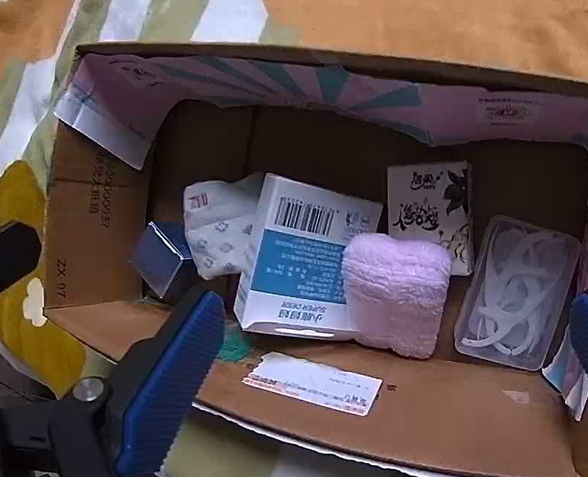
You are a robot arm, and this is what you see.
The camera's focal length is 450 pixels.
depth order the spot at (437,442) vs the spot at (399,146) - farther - the spot at (399,146)
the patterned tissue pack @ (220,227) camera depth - 25 centimetres
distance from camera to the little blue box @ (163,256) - 27 centimetres
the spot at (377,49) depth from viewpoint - 25 centimetres
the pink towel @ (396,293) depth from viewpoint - 19 centimetres
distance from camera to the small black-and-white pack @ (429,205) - 22 centimetres
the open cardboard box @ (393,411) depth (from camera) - 17 centimetres
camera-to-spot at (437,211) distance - 22 centimetres
